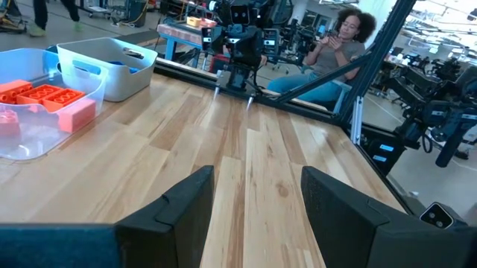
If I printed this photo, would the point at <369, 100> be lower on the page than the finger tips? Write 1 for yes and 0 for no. 0
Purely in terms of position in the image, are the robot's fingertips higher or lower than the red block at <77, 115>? lower
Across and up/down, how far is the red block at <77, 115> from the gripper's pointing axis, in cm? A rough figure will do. 26 cm left, then 4 cm down
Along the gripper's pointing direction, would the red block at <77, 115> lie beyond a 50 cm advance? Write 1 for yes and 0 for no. 0
